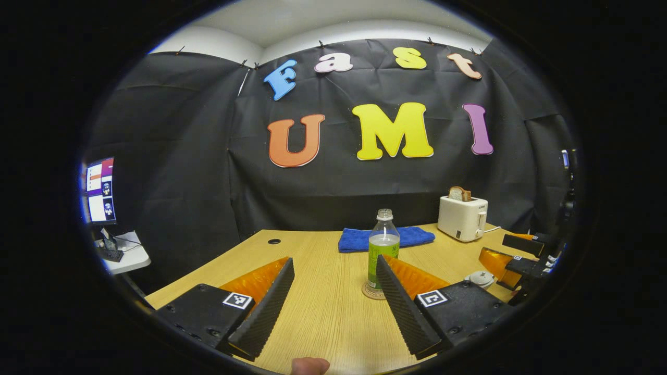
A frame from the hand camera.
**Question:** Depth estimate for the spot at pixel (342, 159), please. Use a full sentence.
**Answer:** Along the camera's viewing axis, the spot at pixel (342, 159) is 0.699 meters out.

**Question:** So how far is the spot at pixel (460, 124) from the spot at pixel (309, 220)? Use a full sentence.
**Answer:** The spot at pixel (309, 220) lies at a distance from the spot at pixel (460, 124) of about 0.917 meters.

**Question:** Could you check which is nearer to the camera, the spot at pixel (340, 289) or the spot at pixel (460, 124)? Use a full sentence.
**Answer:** Looking at the spot at pixel (340, 289) and the spot at pixel (460, 124), the camera sits closer to the spot at pixel (340, 289).

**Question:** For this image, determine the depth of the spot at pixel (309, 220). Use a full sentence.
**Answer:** The camera sees the spot at pixel (309, 220) at a depth of 0.740 meters.

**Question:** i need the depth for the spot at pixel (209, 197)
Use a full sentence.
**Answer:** From the lens, the spot at pixel (209, 197) is about 0.632 meters away.

